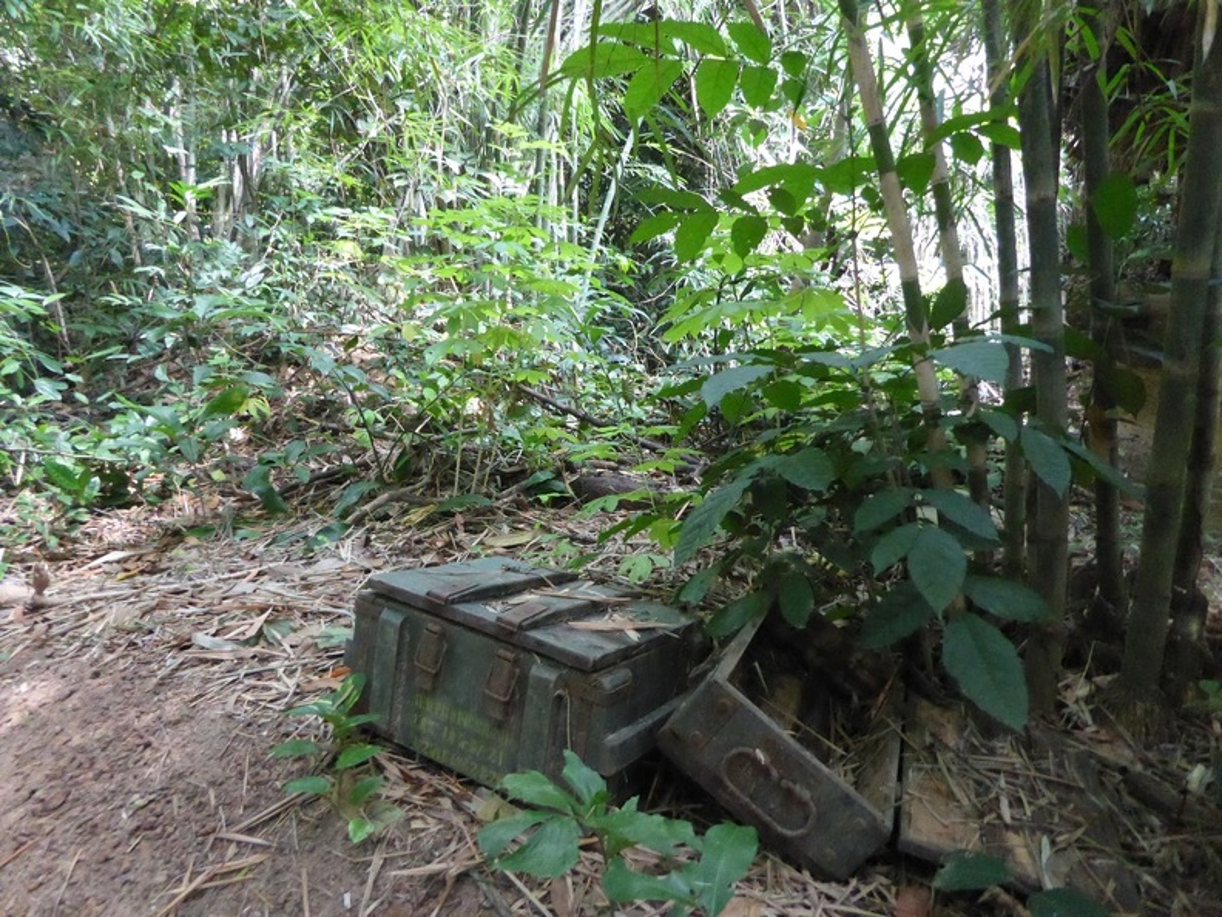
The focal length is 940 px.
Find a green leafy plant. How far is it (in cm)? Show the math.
Position in the image: (343, 761)
Endpoints: (323, 697), (364, 839)
Apparent size = sqrt((364 - 323)^2 + (839 - 697)^2) = 148 px
True size: about 21.4 cm
Depth = focal length * true size / apparent size = 940 * 21.4 / 148 = 135.9 cm
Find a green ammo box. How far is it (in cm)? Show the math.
Position in the image: (516, 666)
Endpoints: (349, 650), (685, 684)
Apparent size = sqrt((685 - 349)^2 + (684 - 650)^2) = 338 px
True size: about 50.0 cm
Depth = focal length * true size / apparent size = 940 * 50.0 / 338 = 139.1 cm
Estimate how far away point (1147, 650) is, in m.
1.274
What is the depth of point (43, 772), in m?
1.458
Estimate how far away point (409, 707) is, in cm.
144.6
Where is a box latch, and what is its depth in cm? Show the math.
Position in the image: (500, 684)
Endpoints: (496, 720), (506, 650)
Apparent size = sqrt((506 - 496)^2 + (720 - 650)^2) = 71 px
True size: about 10.0 cm
Depth = focal length * true size / apparent size = 940 * 10.0 / 71 = 132.4 cm
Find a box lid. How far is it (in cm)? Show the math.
Position in the image: (536, 610)
Endpoints: (372, 576), (678, 635)
Apparent size = sqrt((678 - 372)^2 + (635 - 576)^2) = 312 px
True size: about 47.7 cm
Depth = focal length * true size / apparent size = 940 * 47.7 / 312 = 143.7 cm
